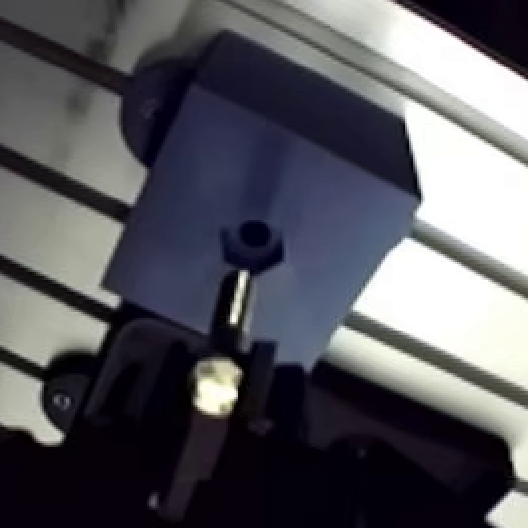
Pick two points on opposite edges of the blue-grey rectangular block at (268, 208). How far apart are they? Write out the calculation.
Physical size ≈ 7.3 cm
Edges: (158, 155), (379, 263)
Apparent size = √((379 - 158)² + (263 - 155)²) = 246 px
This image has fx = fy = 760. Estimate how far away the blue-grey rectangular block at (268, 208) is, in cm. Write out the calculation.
Depth = focal length × physical size / apparent size = 760 × 7.3 / 246 = 22.6 cm
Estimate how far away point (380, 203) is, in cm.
22.0
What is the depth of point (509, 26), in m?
1.138
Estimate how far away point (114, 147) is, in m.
0.281
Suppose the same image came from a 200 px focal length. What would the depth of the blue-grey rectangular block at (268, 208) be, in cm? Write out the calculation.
Depth = focal length × physical size / apparent size = 200 × 7.3 / 246 = 5.9 cm
